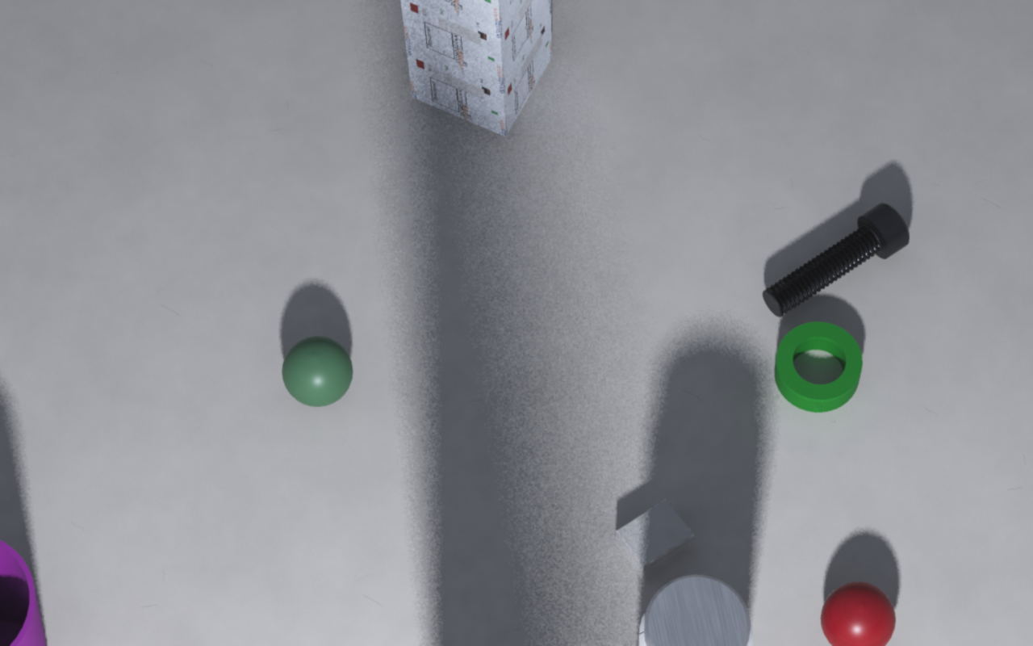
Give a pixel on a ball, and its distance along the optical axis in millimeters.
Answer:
(317, 371), 1525 millimeters

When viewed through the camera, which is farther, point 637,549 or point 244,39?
point 244,39

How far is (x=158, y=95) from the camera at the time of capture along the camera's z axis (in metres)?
1.66

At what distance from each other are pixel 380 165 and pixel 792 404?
30.6 centimetres

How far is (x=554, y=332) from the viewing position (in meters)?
1.58

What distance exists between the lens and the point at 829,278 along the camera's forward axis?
5.148 ft

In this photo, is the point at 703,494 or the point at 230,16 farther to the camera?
the point at 230,16

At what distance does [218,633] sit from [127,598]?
0.06 meters

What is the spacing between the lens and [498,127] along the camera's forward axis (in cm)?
163.2

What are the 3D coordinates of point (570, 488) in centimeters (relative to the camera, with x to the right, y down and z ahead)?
(3.3, 9.9, 153.2)

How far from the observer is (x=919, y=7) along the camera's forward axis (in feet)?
5.49

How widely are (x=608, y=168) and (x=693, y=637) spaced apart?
392 mm

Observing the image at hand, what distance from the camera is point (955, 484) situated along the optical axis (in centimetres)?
152.8

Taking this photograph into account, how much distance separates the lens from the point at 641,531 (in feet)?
4.91

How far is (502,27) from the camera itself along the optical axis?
1527mm

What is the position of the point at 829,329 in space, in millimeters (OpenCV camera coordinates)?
(190, 4, 1553)

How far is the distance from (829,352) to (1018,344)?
116 mm
